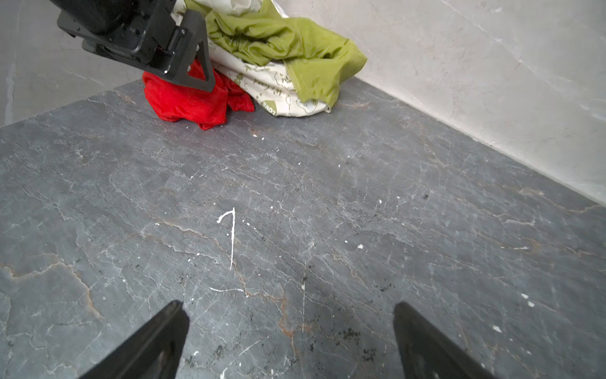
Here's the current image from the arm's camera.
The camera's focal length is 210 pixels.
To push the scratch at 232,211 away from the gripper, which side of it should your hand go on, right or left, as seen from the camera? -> right
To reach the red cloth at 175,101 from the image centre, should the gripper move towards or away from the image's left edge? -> towards
